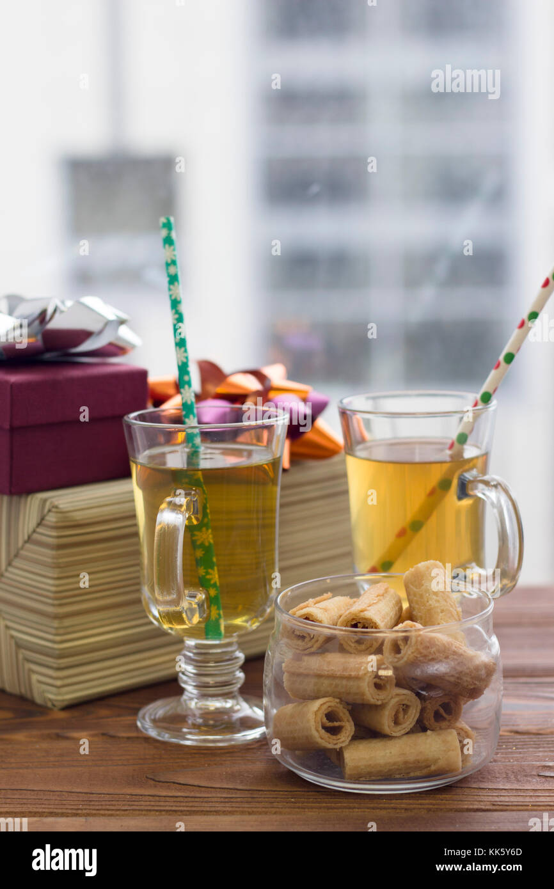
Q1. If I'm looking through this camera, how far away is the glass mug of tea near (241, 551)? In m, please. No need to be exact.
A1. 0.66 metres.

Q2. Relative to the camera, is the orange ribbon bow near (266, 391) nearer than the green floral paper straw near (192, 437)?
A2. No.

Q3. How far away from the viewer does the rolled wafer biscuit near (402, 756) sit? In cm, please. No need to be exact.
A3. 59 centimetres.

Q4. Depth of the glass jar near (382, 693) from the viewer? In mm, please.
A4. 591 millimetres.

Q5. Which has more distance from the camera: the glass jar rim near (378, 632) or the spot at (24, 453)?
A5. The spot at (24, 453).

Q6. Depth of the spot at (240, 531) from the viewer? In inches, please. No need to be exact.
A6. 26 inches.

